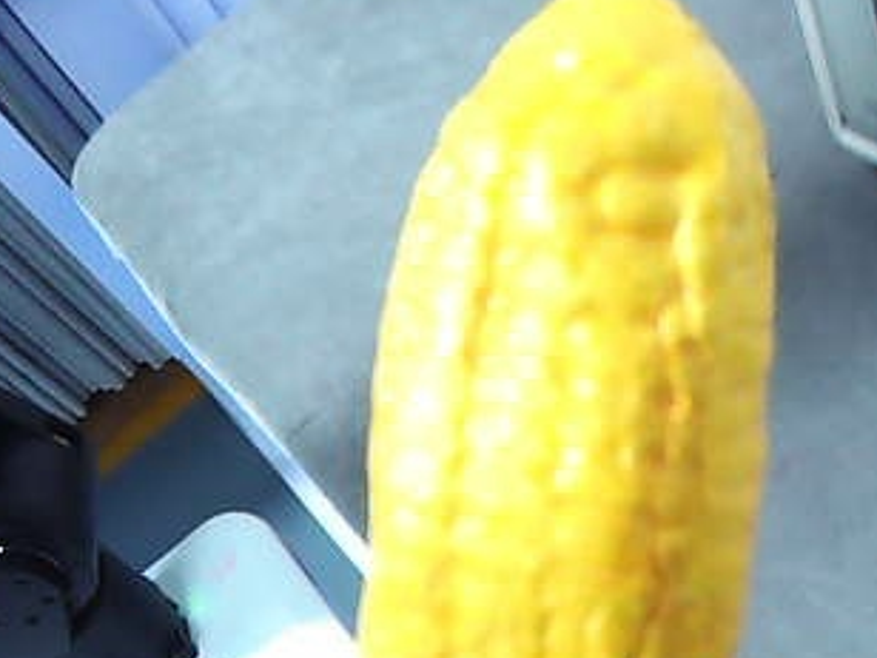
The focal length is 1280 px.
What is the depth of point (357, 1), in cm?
78.6
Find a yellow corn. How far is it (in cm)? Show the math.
Pixel: (582, 289)
Opposite edges: (371, 580), (740, 606)
Span in the image = √((740 − 371)² + (606 − 580)²) = 370 px
Actual span ≈ 3.3 cm
Depth = focal length × actual span ÷ span in the image = 1280 × 3.3 ÷ 370 = 11.4 cm
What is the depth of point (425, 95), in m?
0.713
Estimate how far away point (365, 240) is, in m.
0.669
